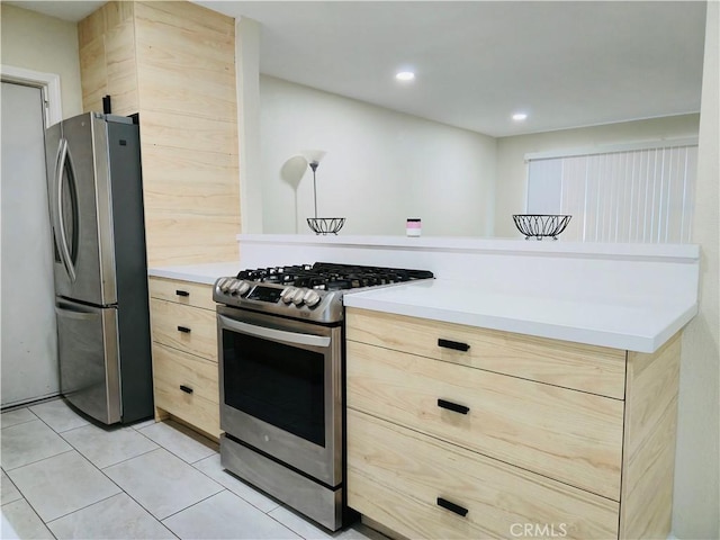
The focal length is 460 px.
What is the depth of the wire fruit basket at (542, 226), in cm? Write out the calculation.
Edges: (512, 218), (571, 218)
Real span ~ 25.2 cm
Apparent span = 571 - 512 = 59 px
Depth = focal length * real span / apparent span = 460 * 25.2 / 59 = 196.5 cm
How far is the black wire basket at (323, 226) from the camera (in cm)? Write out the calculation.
Edges: (306, 221), (345, 221)
Real span ~ 24.2 cm
Apparent span = 345 - 306 = 39 px
Depth = focal length * real span / apparent span = 460 * 24.2 / 39 = 285.4 cm
